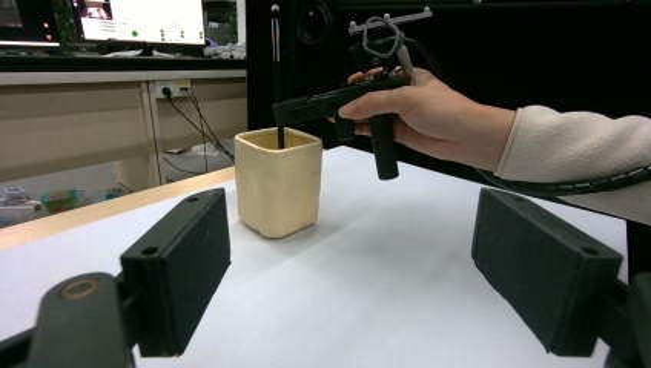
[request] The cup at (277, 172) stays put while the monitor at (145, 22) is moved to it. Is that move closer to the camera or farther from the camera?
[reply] Closer
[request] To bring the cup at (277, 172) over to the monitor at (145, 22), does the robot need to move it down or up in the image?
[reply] Up
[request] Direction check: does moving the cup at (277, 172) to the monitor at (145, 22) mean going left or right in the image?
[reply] Left
